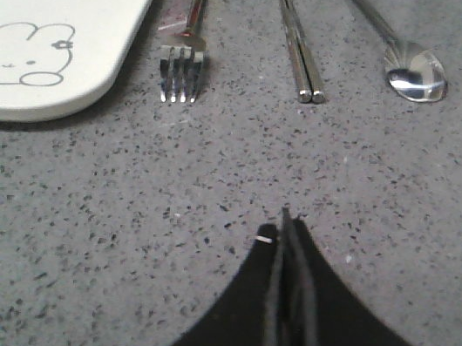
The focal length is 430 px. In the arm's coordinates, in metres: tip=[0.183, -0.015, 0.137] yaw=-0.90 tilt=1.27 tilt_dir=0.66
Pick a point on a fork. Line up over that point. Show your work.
Fork: pixel (183, 51)
Where the gripper would land: (284, 315)
Error right in the picture ≈ -0.053 m
Error up in the picture ≈ 0.141 m
Picture right, in the arm's axes = (cos(yaw), sin(yaw)) = (cos(-0.90), sin(-0.90)) = (0.622, -0.783)
Picture up, in the arm's axes = (-sin(yaw), cos(yaw)) = (0.783, 0.622)
Move = error right · picture right + error up · picture up = -0.053 · (0.622, -0.783) + 0.141 · (0.783, 0.622) = (0.077, 0.129) m
New position = tip + move = (0.183, -0.015) + (0.077, 0.129) = (0.260, 0.114) m
Length of the move = √(0.077² + 0.129²) = 0.150 m
Lined up already (within 0.02 m)? 0.150 ≥ 0.02, so no
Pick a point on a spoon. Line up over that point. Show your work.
Spoon: pixel (415, 73)
Where the gripper would land: (284, 315)
Error right in the picture ≈ 0.077 m
Error up in the picture ≈ 0.144 m
Picture right, in the arm's axes = (cos(yaw), sin(yaw)) = (cos(-0.90), sin(-0.90)) = (0.622, -0.783)
Picture up, in the arm's axes = (-sin(yaw), cos(yaw)) = (0.783, 0.622)
Move = error right · picture right + error up · picture up = 0.077 · (0.622, -0.783) + 0.144 · (0.783, 0.622) = (0.161, 0.029) m
New position = tip + move = (0.183, -0.015) + (0.161, 0.029) = (0.344, 0.014) m
Length of the move = √(0.161² + 0.029²) = 0.164 m
Lined up already (within 0.02 m)? 0.164 ≥ 0.02, so no
